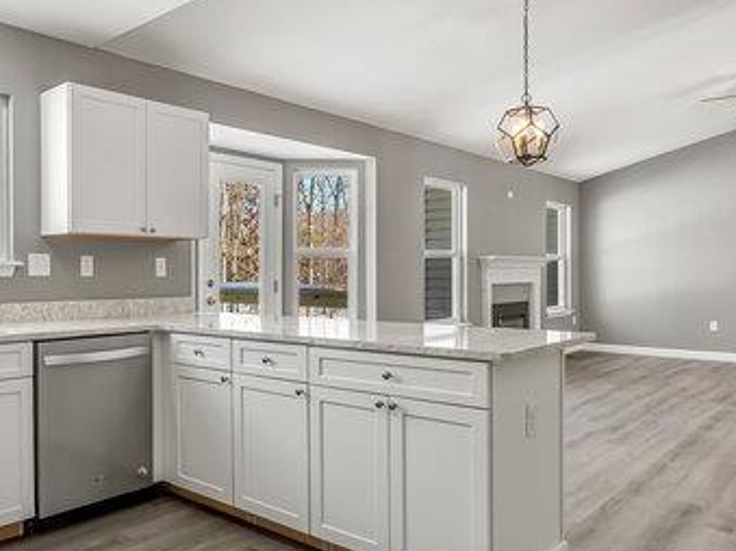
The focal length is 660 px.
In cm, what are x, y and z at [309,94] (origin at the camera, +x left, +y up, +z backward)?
(45, 133, -484)

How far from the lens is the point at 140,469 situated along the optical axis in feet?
10.4

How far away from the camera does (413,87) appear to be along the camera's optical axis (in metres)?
5.14

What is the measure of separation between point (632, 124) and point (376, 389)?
6171 millimetres

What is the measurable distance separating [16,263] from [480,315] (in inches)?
207

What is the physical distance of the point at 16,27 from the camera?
10.6 feet

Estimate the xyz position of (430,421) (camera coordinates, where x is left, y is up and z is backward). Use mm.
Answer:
(-205, -509, -2338)

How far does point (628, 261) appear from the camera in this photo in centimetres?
963

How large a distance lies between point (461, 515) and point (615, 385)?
5173 millimetres

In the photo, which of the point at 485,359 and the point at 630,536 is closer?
the point at 485,359

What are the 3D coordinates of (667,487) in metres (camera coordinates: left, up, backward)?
(-1.58, -1.14, -3.81)

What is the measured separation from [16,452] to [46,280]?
1.06 meters

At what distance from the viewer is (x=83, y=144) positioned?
10.5 feet

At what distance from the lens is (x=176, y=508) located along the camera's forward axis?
125 inches

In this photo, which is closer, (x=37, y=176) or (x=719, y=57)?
(x=37, y=176)

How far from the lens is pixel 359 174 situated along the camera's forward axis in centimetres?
577

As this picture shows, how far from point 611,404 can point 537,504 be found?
377 centimetres

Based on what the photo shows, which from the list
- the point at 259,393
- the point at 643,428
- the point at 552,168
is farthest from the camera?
the point at 552,168

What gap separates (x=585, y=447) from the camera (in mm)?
4577

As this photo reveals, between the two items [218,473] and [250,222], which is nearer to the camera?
[218,473]

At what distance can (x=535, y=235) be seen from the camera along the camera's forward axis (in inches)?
341

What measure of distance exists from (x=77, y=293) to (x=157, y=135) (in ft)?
3.28

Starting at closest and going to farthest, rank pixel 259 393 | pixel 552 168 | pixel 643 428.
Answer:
pixel 259 393 → pixel 643 428 → pixel 552 168
